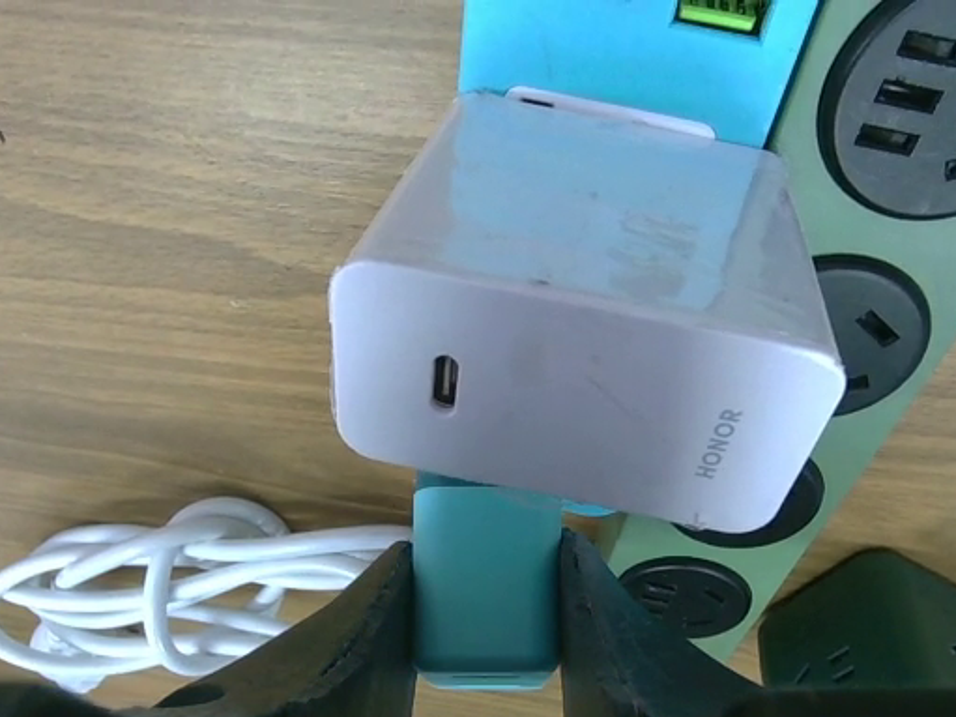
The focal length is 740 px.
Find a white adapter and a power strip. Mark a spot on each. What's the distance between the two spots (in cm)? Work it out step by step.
White adapter: at (577, 307), depth ≈ 8.0 cm
Power strip: at (938, 122), depth ≈ 11.1 cm
Difference across the image ≈ 6.7 cm
Depth difference = 11.1 − 8.0 = 3.1 cm
Distance = √(difference across the image² + depth difference²) = √(6.7² + 3.1²) = 7.4 cm
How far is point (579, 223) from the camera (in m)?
0.091
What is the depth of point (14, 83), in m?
0.159
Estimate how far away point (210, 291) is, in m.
0.192
